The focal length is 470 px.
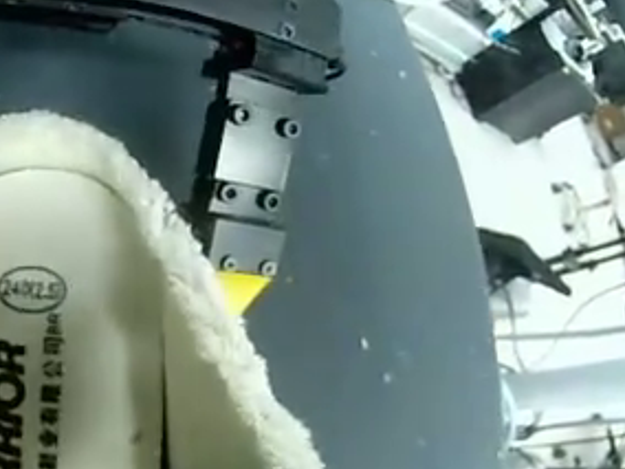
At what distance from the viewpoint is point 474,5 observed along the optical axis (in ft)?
5.76

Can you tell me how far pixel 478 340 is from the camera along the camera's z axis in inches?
9.40

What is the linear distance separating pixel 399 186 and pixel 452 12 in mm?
1835

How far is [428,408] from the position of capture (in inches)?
7.78

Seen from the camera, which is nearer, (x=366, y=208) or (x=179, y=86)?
(x=179, y=86)

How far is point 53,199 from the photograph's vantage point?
0.330 feet

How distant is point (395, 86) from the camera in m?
0.28

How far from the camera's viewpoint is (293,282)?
0.17 m

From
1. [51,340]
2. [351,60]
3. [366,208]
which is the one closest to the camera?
[51,340]

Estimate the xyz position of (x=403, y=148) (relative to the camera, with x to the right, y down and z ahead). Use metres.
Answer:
(0.052, -0.049, 0.256)

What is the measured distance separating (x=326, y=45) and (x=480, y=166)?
2052 millimetres

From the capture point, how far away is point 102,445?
3.67 inches

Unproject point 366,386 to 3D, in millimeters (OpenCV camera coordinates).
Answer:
(23, 59, 179)

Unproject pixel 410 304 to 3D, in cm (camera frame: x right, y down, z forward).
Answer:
(4.6, 3.0, 21.1)

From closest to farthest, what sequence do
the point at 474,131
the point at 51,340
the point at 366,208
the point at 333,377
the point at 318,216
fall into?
the point at 51,340
the point at 333,377
the point at 318,216
the point at 366,208
the point at 474,131

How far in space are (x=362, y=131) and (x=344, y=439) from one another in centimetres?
14.9

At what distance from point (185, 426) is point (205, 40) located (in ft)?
0.56

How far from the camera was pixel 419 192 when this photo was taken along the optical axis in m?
0.25

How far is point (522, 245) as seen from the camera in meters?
0.91

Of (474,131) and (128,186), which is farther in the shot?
(474,131)

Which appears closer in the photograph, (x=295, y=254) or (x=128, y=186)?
(x=128, y=186)

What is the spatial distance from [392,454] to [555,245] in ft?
8.27
